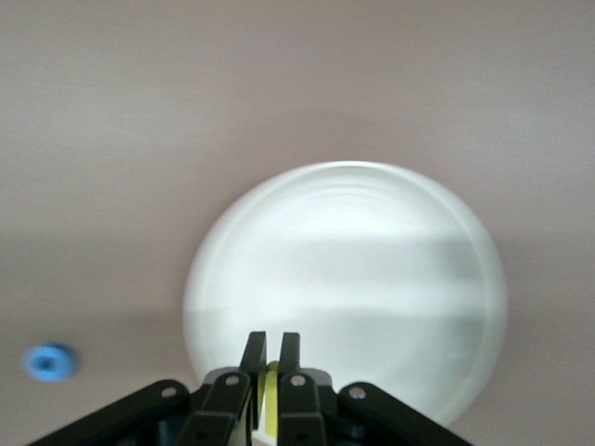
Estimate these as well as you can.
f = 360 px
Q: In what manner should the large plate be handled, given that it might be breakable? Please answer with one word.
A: Gently
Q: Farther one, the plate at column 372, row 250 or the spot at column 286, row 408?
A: plate at column 372, row 250
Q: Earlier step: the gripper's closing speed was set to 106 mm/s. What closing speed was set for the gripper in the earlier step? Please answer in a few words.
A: 106 mm/s
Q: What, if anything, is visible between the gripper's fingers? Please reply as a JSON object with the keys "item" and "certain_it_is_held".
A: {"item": "narrow yellow strip", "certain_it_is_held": false}
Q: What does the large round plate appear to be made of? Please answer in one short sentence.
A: It appears to be made of a smooth, hard material such as ceramic or plastic.
